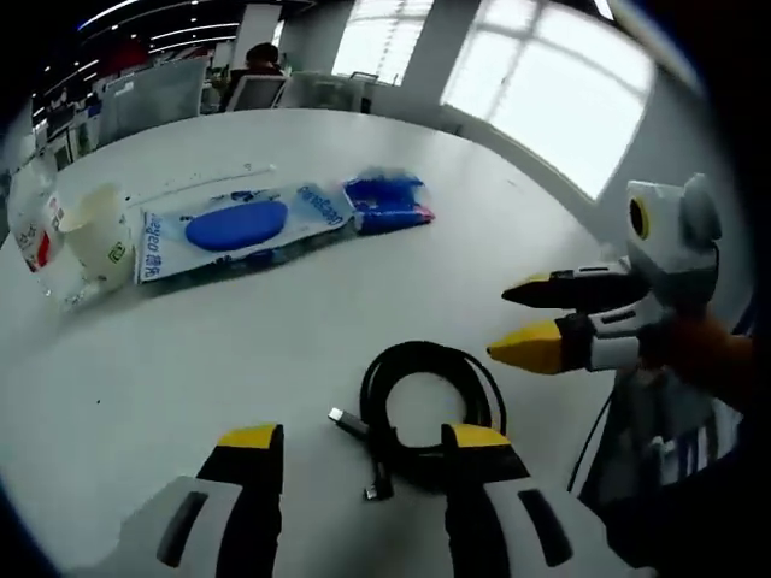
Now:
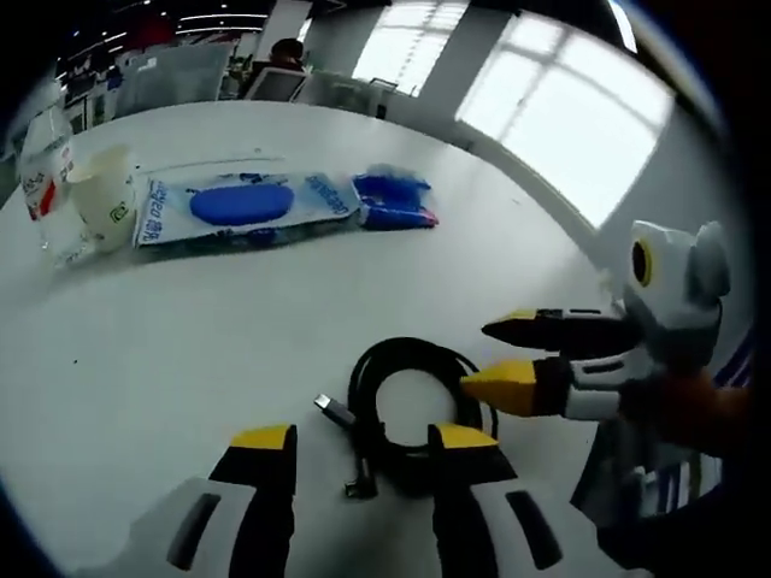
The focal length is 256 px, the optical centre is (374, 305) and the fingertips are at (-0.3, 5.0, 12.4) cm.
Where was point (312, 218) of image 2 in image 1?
[308, 233]
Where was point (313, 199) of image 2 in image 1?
[307, 211]
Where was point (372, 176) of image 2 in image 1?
[363, 180]
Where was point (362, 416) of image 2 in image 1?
[374, 424]
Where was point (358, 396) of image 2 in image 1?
[369, 403]
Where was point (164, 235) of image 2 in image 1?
[164, 269]
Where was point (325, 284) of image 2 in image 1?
[328, 298]
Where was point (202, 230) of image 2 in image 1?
[202, 259]
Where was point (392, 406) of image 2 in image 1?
[403, 411]
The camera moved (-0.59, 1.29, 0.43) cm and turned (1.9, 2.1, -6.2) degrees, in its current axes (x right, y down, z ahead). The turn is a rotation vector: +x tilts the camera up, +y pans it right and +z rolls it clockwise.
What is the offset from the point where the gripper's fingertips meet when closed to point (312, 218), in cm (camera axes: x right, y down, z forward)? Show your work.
Match in image 1: (308, 233)
Lens distortion: small
Corrected for the turn = (308, 233) rotated by (-1.9, -2.1, 6.2) degrees = (306, 234)
Disparity in y = 234 - 218 = 16 px
Pixels from centre = 234 - 305 = -71 px
Depth = (focal length * move down - pixels from centre * move ahead) / disparity = (256 * 1.29 - (-71) * 0.43) / 16 = (330.24 - (-30.53)) / 16 = 360.77 / 16 = 22.5 cm
Right of the camera ~ -5.8 cm
Down from the camera ~ -8.2 cm
Offset = (right, down, depth) - fingertips = (-5.8, -8.2, 22.5) - (-0.3, 5.0, 12.4) = (-5.5, -13.2, 10.1) cm
Would closing now pinch that exact spot? no
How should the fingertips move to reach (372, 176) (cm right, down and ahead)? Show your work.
Match in image 1: (363, 180)
Lens distortion: too large to triangulate
Depth by eye ~ 28.2 cm
Right of the camera ~ -0.2 cm
Down from the camera ~ -15.7 cm
Offset = (right, down, depth) - fingertips = (-0.2, -15.7, 28.2) - (-0.3, 5.0, 12.4) = (0.1, -20.7, 15.8) cm
Would closing now pinch that exact spot? no
